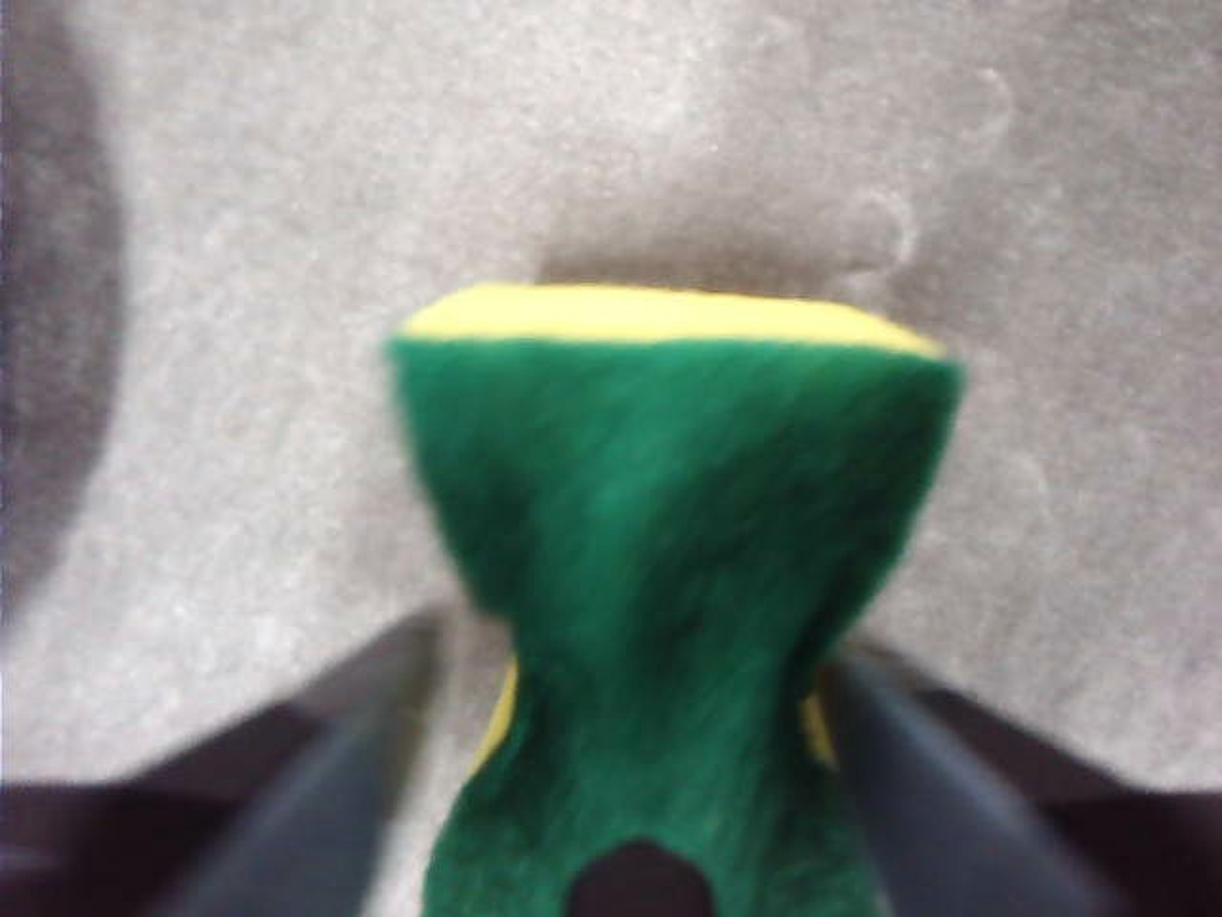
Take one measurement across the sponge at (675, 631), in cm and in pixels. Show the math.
Physical size: about 7.9 cm
Edges: (675, 293), (675, 870)
Size in pixels = 870 - 293 = 577 px
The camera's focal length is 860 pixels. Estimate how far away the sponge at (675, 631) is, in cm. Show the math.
Distance = focal length * physical size / size in pixels = 860 * 7.9 / 577 = 11.8 cm
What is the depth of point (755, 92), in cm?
13.4
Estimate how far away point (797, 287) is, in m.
0.14
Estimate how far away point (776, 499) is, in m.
0.11
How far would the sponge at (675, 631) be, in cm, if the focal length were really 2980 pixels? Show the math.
Distance = focal length * physical size / size in pixels = 2980 * 7.9 / 577 = 40.8 cm
